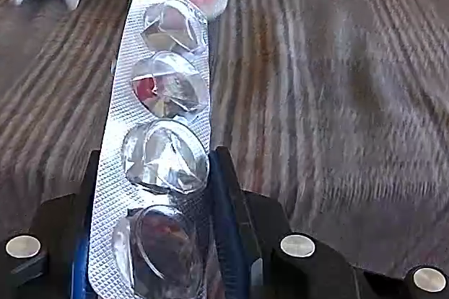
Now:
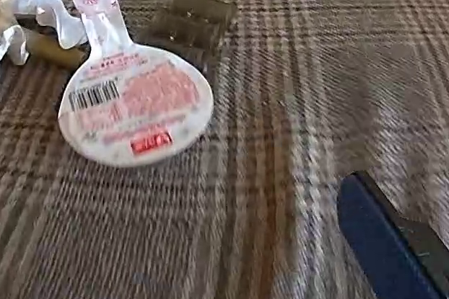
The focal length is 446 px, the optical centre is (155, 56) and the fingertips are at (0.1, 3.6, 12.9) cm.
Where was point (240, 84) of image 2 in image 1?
[243, 4]
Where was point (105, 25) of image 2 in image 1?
out of view
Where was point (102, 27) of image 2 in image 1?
out of view
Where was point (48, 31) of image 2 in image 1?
out of view
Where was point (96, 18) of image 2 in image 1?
out of view
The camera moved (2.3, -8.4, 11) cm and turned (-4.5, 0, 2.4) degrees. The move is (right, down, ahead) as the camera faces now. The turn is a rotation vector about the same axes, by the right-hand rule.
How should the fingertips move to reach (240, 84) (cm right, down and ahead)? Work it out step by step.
In image 1: (243, 4)
Lens distortion: small
Corrected for the turn = (243, 4) rotated by (4.5, 0, -2.4) degrees = (241, -36)
Parallax in y = -36 - 84 = -120 px
Pixels from centre = -36 - 56 = -92 px
Depth = (focal length × move down - pixels from centre × move ahead) / parallax = (446 × (-8.4) - (-92) × 11) / (-120) = (-3746.4 - (-1012)) / (-120) = -2734.4 / (-120) = 22.8 cm
Right of the camera = (x - centre x) × depth / focal length = (240 - 155) × 22.8 / 446 = 4.3 cm
Down from the camera = (y - centre y) × depth / focal length = (84 - 56) × 22.8 / 446 = 1.4 cm
From the fingertips = (right, down, depth) - fingertips = (4.3, 1.4, 22.8) - (0.1, 3.6, 12.9) = (4.2, -2.2, 9.9) cm
Between the fingers? no
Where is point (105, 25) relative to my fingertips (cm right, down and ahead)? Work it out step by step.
In image 1: out of view, so can't triangulate
Depth ≈ 21.9 cm
Right of the camera = (x - centre x) × depth / focal length = (105 - 155) × 21.9 / 446 = -2.5 cm
Down from the camera = (y - centre y) × depth / focal length = (25 - 56) × 21.9 / 446 = -1.5 cm
From the fingertips = (right, down, depth) - fingertips = (-2.5, -1.5, 21.9) - (0.1, 3.6, 12.9) = (-2.6, -5.1, 9.0) cm
Between the fingers? no
